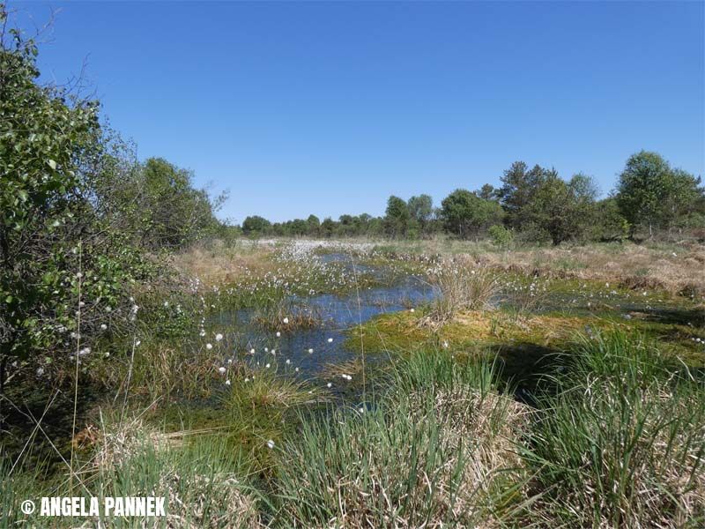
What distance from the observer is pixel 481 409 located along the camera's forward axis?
346cm

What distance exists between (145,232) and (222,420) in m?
3.20

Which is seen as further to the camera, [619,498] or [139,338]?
[139,338]

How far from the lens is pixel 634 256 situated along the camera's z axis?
56.9ft

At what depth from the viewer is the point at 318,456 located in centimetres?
249

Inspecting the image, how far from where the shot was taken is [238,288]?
37.3 ft

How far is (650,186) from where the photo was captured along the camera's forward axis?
34.0 meters

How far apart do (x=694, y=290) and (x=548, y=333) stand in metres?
6.53

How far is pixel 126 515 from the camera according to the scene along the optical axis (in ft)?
6.72

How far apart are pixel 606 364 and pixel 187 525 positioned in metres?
3.80

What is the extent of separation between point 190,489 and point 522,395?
12.9 ft

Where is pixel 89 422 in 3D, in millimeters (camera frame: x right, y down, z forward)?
(-2912, 1751, 4098)

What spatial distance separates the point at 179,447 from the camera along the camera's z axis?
3.21m

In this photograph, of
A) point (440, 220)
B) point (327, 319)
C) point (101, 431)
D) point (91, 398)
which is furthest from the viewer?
point (440, 220)

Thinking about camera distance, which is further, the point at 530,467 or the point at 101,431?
the point at 101,431

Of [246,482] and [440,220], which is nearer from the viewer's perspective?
[246,482]

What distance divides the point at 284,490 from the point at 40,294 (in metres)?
2.40

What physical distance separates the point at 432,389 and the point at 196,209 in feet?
45.6

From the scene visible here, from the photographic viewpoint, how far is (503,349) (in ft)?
21.3

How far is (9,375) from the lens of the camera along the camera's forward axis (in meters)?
4.08

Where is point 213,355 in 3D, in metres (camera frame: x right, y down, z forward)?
(-2.14, 1.41, 5.71)

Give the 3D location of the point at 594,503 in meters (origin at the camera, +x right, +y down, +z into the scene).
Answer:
(1.41, 1.40, 2.16)

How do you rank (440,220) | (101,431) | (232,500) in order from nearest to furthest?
(232,500)
(101,431)
(440,220)
